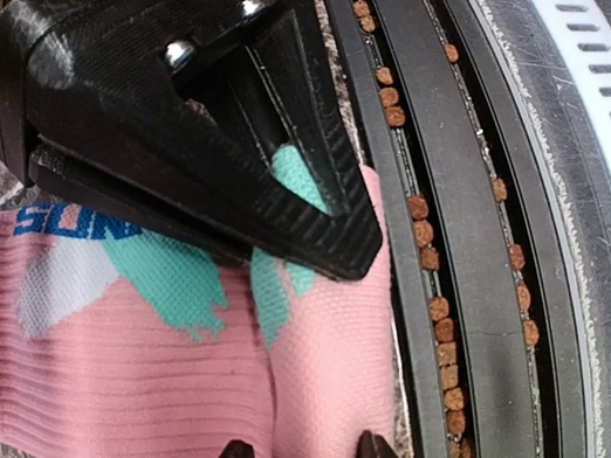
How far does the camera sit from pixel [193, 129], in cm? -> 6.1
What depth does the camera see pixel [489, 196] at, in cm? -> 12.2
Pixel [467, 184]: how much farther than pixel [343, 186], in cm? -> 3.8
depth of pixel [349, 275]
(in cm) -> 8.8
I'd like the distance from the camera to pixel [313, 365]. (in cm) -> 8.3
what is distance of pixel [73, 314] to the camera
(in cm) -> 10.3
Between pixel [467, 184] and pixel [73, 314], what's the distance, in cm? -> 12.9
